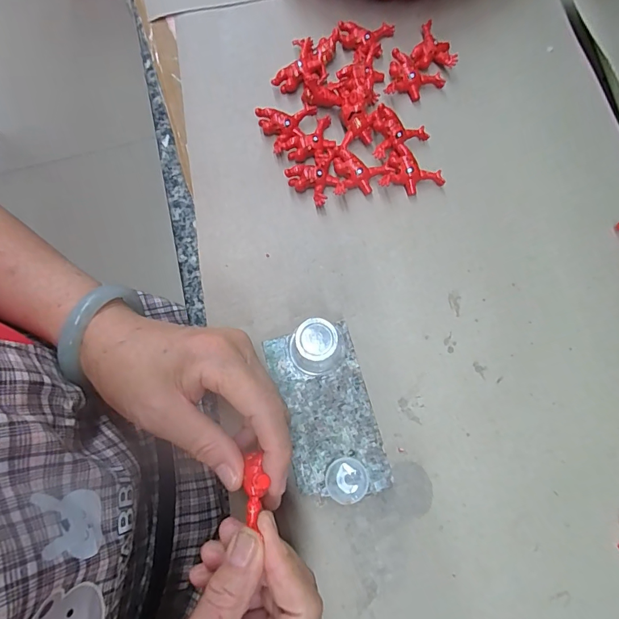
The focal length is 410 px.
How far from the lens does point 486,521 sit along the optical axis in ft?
0.88

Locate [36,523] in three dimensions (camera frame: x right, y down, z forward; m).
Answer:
(-0.120, 0.094, 0.179)

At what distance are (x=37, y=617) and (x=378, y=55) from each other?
430 millimetres

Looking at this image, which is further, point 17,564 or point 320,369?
point 320,369

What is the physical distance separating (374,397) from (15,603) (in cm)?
21.3

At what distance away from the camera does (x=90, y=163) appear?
1225mm

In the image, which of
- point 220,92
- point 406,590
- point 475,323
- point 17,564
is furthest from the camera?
point 220,92

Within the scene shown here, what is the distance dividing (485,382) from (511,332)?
4.2cm

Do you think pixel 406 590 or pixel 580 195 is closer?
pixel 406 590

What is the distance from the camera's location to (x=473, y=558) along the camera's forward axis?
26.3 cm

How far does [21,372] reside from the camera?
0.20m

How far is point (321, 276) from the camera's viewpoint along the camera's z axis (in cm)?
30.5

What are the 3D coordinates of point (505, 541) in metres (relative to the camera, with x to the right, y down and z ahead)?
(0.127, 0.151, 0.266)

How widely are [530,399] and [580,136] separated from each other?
0.743 ft

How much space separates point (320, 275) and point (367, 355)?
68mm

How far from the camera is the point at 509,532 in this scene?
26.7cm

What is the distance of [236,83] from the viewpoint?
1.168 ft

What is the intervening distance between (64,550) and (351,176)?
288 millimetres

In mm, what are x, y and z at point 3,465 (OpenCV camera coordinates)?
(-137, 70, 182)

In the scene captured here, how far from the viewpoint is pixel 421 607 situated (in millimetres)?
257

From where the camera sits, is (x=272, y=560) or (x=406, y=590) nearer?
(x=272, y=560)

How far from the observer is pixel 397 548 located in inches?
10.46

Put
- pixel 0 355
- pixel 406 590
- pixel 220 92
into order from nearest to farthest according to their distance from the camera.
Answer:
1. pixel 0 355
2. pixel 406 590
3. pixel 220 92
